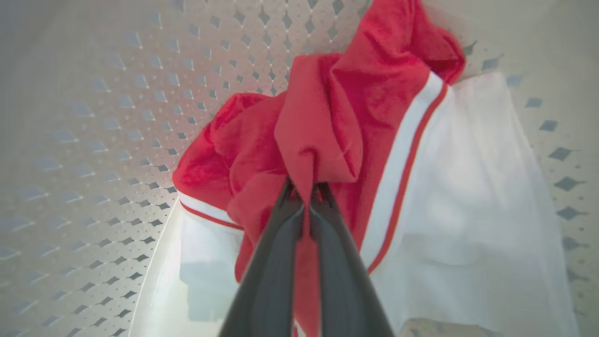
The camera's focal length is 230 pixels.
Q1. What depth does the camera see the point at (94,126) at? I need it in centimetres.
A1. ~10.5 cm

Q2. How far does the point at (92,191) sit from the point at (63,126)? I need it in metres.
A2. ~0.039 m

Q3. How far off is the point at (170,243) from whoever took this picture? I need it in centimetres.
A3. ~18.5 cm

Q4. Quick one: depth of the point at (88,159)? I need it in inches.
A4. ~4.3 in

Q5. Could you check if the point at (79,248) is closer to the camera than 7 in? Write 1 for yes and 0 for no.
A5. 1

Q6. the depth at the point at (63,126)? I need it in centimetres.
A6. ~9.3 cm

